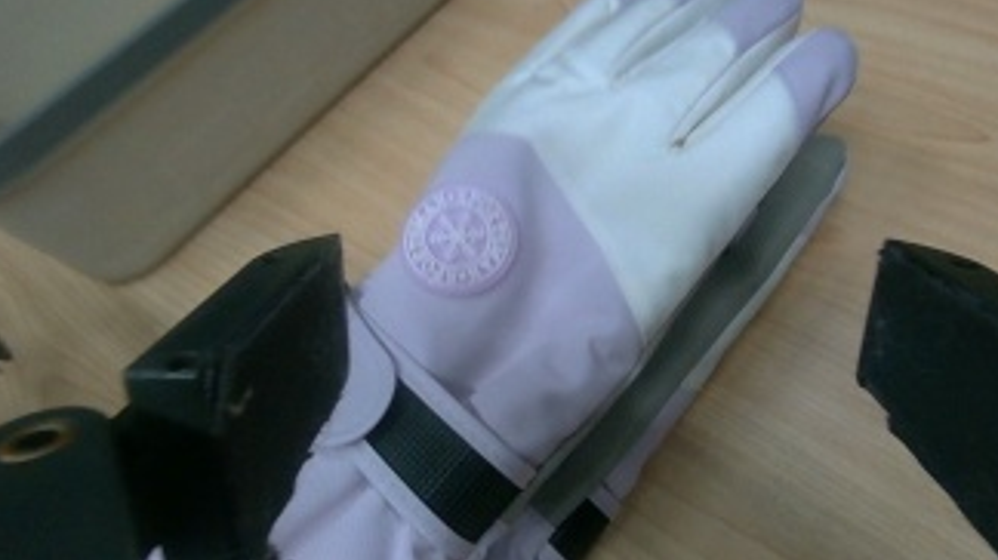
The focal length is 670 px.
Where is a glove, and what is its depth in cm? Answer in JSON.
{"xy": [623, 152], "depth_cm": 18.0}
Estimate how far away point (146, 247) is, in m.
0.293
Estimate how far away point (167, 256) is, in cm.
30.4
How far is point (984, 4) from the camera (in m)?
0.271
